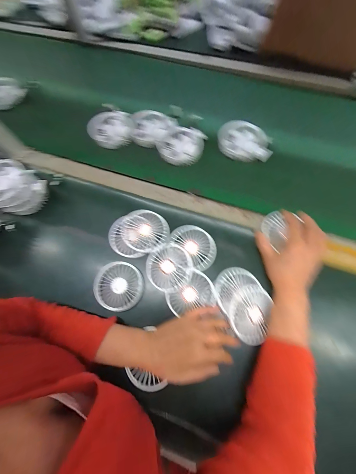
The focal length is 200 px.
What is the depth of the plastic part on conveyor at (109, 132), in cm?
49.0
